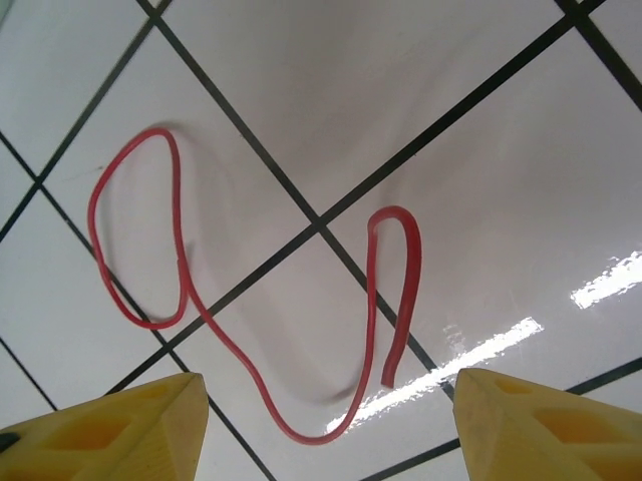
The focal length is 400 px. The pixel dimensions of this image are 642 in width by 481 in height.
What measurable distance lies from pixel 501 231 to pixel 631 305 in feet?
0.15

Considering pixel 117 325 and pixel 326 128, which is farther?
pixel 117 325

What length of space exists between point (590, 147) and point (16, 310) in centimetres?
27.4

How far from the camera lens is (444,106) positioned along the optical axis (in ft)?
0.41

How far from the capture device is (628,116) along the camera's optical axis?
11.2 cm

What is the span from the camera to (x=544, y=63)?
115 mm

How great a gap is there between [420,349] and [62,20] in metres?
0.20

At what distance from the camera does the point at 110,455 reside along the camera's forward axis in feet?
0.19

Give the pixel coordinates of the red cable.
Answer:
[371, 291]

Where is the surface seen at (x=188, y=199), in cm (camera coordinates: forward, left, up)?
(16.4, 5.5, 1.9)

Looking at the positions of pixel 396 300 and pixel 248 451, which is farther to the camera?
pixel 248 451

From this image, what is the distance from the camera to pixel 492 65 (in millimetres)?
119

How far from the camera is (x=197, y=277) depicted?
0.17 m

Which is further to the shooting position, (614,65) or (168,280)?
(168,280)

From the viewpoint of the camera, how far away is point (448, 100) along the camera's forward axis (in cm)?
12.5

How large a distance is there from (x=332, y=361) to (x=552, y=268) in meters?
0.09

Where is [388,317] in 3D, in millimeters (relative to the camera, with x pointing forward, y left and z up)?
(149, -26, -27)

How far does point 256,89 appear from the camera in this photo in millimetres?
143
